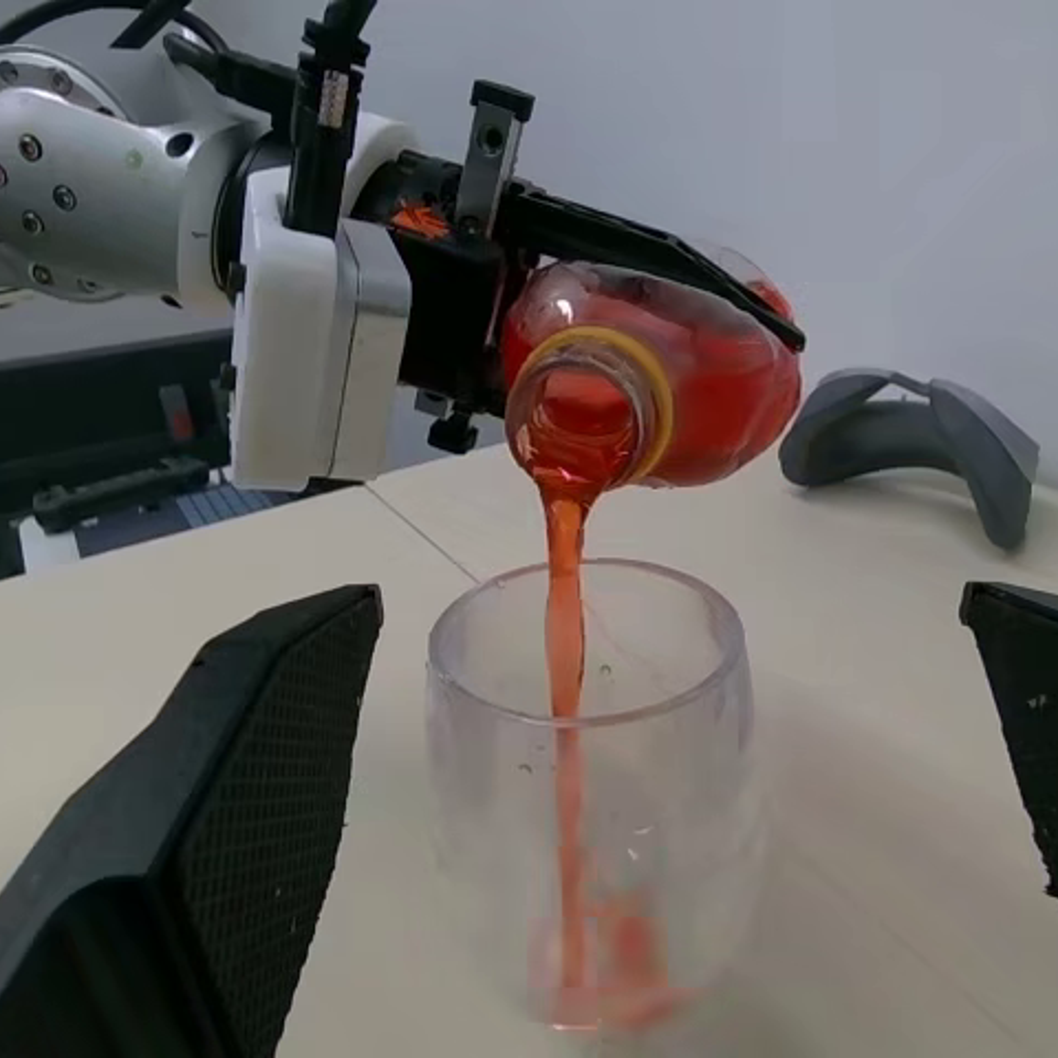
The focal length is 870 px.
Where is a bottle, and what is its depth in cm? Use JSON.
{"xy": [644, 380], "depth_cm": 17.6}
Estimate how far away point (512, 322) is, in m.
0.19
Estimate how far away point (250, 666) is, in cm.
7.3
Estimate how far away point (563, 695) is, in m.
0.18
